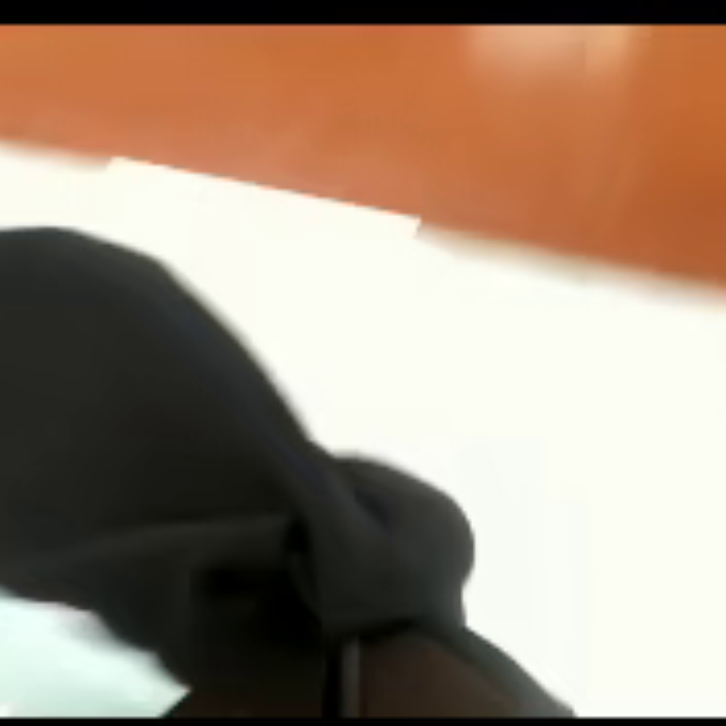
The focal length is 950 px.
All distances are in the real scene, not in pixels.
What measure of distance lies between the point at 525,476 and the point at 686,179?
0.797 ft

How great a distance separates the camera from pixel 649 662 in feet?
1.89

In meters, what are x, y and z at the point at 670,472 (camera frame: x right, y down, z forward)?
(0.206, 0.074, 0.638)

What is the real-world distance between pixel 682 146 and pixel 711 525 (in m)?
0.27

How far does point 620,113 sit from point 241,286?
12.27 inches

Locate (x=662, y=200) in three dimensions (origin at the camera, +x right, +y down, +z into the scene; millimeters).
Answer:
(217, -118, 706)

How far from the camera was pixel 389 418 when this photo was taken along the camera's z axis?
70.5cm

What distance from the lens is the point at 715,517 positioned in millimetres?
618

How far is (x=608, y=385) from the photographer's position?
2.215 feet

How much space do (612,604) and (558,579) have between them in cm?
3.7

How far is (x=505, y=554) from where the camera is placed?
641 millimetres

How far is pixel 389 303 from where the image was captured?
74.9 centimetres

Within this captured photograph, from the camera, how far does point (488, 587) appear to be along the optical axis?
62.6 centimetres

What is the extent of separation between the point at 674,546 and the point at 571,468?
8.4 cm

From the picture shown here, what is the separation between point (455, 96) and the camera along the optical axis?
0.72 meters

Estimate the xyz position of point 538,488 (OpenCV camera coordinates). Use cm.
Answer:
(12.1, 8.7, 65.5)

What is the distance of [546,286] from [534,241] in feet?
0.14

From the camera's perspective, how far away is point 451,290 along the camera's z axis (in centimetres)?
74.2
